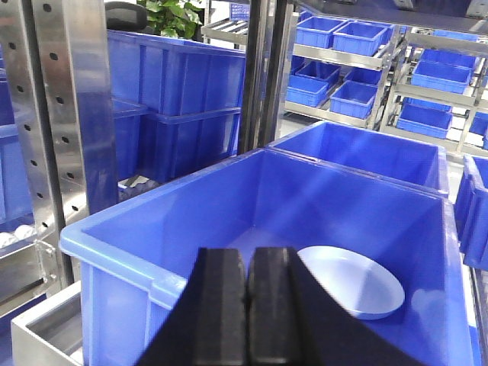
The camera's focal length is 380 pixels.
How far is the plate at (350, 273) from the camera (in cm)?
61.2
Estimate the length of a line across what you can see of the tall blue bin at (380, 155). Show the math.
Real size ≈ 34.3 cm
Opposite edges: (296, 132), (446, 173)
Apparent size = √((446 - 296)² + (173 - 132)²) = 156 px
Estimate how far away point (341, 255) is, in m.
0.646
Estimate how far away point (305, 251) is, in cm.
63.9
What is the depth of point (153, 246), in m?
0.485
